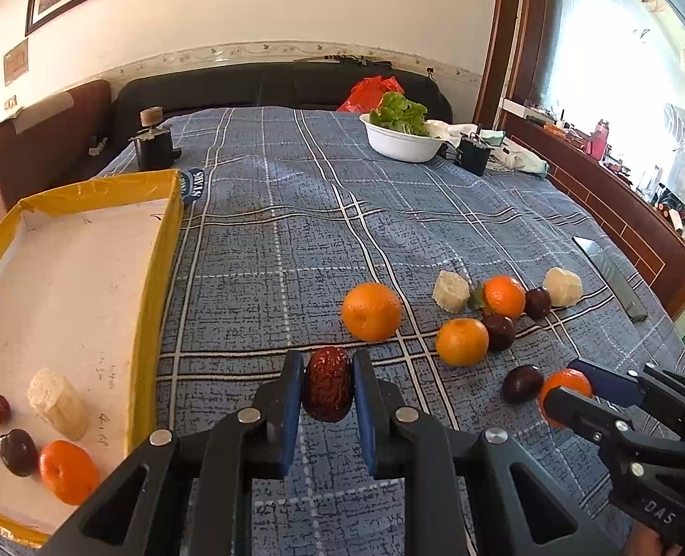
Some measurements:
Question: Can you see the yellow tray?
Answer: Yes

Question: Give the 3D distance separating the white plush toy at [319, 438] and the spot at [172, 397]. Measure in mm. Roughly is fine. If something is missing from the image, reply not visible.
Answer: not visible

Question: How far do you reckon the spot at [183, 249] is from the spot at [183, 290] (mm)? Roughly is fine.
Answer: 53 millimetres

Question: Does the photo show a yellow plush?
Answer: No

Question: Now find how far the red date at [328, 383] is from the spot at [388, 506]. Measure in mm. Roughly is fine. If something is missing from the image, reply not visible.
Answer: 76 millimetres

